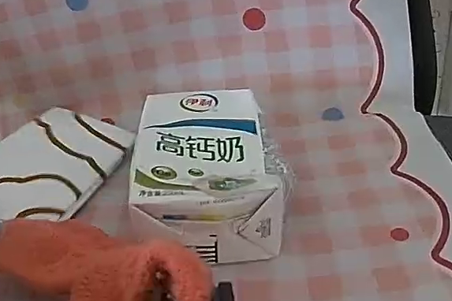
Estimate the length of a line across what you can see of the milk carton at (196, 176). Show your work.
Physical span: about 7.0 cm
Endpoints: (130, 176), (283, 176)
Span in pixels = 283 - 130 = 153 px
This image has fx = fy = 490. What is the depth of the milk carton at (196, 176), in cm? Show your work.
Distance = focal length * physical span / span in pixels = 490 * 7.0 / 153 = 22.4 cm
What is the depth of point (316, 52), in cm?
30.9
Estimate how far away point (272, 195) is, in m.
0.206
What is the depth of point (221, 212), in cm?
20.5
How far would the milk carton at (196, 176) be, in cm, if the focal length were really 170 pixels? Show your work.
Distance = focal length * physical span / span in pixels = 170 * 7.0 / 153 = 7.8 cm
